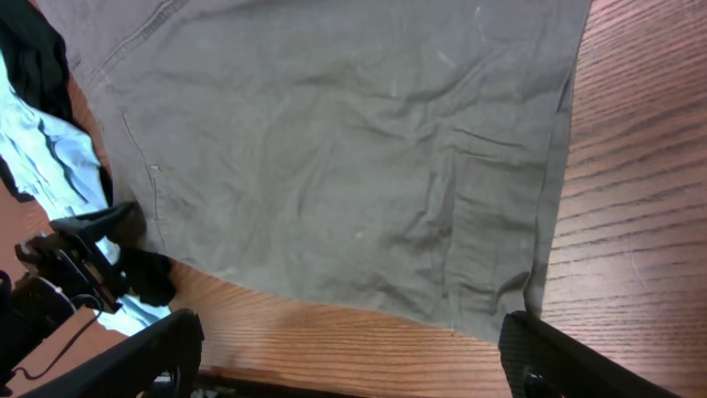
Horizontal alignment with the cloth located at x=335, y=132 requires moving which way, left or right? left
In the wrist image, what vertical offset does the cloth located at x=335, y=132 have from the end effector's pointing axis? 0.5 centimetres up
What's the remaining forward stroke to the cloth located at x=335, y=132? approximately 19.1 centimetres
